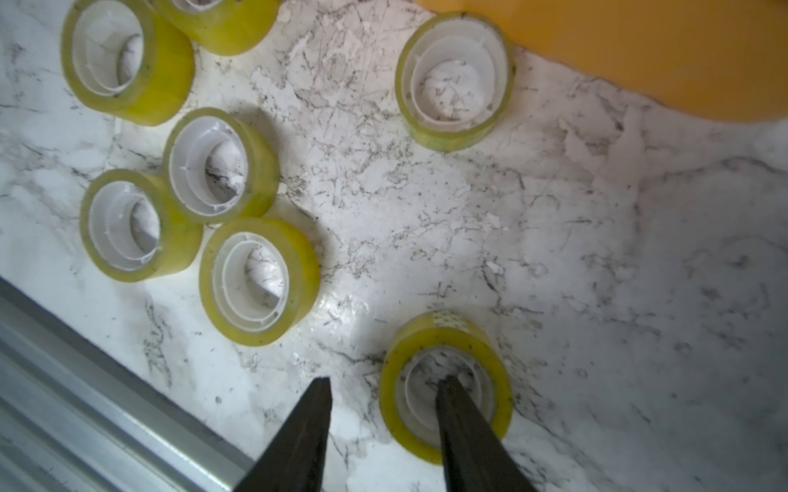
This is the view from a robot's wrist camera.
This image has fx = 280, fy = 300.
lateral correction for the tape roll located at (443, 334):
Right.
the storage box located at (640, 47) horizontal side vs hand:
Right.
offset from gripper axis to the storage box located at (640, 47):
9.0 cm right, 10.2 cm up.
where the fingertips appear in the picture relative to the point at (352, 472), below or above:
Above.
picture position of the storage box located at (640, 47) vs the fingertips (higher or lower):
Higher.
